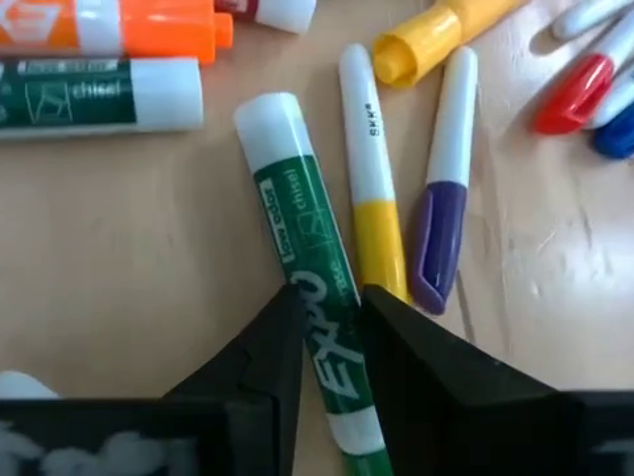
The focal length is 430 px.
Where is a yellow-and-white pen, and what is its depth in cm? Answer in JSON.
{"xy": [371, 198], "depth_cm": 10.4}
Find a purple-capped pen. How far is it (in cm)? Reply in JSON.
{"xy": [443, 198], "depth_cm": 10.9}
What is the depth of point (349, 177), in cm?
11.1
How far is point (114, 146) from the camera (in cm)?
9.9
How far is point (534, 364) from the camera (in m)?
0.118
